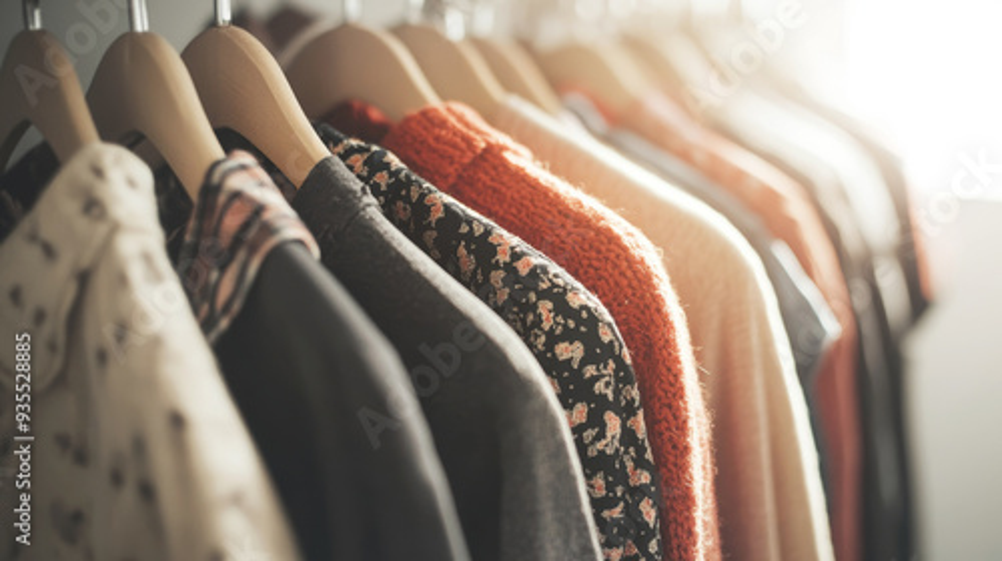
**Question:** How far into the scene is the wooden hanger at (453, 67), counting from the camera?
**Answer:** 1020 mm.

